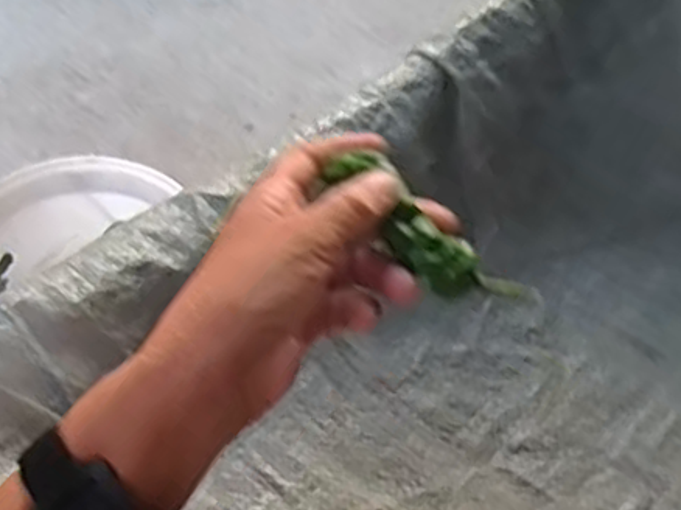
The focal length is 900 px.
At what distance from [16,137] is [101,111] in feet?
0.445

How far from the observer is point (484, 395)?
1.794ft

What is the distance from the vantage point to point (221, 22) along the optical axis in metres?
1.417

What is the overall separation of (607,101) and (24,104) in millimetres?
836

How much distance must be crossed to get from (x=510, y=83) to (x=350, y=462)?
254 mm

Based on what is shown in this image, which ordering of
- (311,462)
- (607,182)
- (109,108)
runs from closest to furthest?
(311,462) < (607,182) < (109,108)

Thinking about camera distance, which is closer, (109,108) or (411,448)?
(411,448)

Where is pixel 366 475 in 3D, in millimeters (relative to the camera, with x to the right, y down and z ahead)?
(12, 117, 503)

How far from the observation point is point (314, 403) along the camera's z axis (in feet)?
1.680

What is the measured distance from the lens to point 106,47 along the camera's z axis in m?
1.302

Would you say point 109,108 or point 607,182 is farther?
point 109,108

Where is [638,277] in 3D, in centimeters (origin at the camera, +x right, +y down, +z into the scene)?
(18.8, 1.3, 61.6)

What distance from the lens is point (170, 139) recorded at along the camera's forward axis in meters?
1.304

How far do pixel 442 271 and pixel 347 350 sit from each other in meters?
0.159

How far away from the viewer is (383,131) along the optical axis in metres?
0.544

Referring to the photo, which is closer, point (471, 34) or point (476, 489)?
point (476, 489)

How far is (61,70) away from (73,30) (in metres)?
0.086

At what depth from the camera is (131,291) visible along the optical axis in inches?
18.31

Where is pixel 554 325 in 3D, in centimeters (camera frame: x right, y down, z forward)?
(12.7, 4.1, 57.7)

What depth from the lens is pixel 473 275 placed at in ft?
1.306

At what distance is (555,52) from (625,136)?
0.082 m

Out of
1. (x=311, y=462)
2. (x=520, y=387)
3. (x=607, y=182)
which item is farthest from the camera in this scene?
(x=607, y=182)

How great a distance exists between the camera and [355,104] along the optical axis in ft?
1.797
